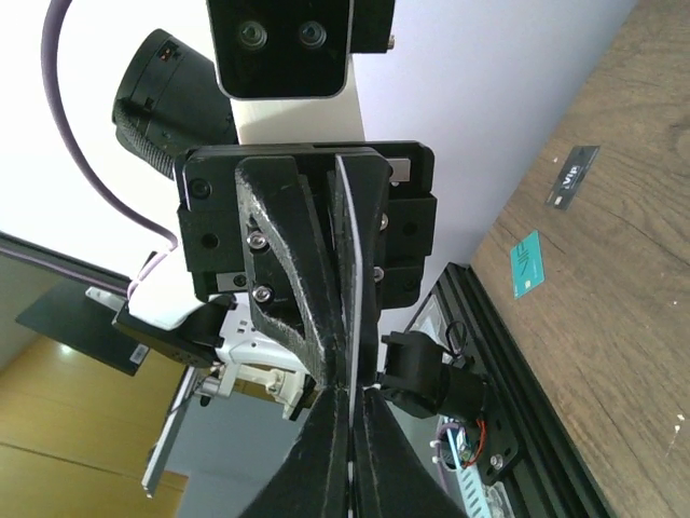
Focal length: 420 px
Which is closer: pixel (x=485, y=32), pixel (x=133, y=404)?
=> Pixel (x=485, y=32) sits closer.
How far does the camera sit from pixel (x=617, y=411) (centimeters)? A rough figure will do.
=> Somewhere near 36 centimetres.
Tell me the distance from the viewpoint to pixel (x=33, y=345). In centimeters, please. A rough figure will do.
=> That's 350 centimetres.
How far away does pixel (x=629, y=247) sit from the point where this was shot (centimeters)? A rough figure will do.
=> It's roughly 41 centimetres from the lens.
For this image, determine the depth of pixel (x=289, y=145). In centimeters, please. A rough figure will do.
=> It's roughly 16 centimetres from the lens.
